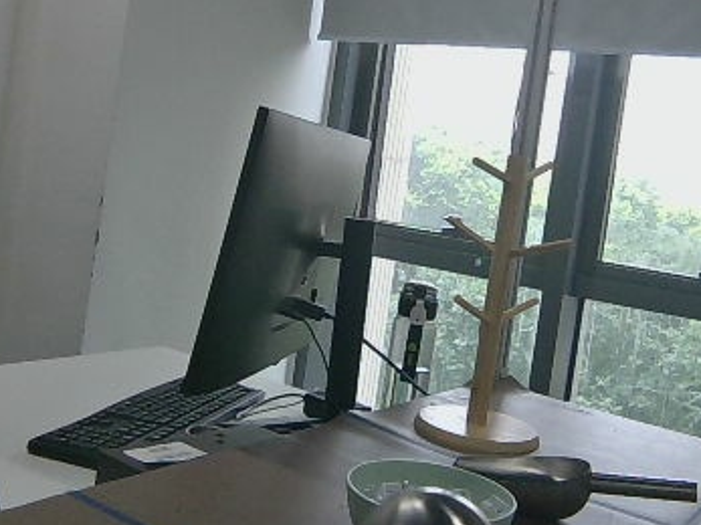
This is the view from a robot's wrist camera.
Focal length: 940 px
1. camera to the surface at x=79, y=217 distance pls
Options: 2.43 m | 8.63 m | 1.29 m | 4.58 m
2.43 m
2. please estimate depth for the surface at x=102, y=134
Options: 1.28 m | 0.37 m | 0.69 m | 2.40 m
2.40 m
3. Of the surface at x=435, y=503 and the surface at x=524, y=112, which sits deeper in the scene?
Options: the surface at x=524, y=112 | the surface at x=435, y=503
the surface at x=524, y=112
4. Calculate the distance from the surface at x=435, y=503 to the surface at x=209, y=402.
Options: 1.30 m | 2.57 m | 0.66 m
1.30 m
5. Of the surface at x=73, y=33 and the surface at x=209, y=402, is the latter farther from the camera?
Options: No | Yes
No
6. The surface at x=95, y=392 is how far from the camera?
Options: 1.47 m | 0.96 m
1.47 m
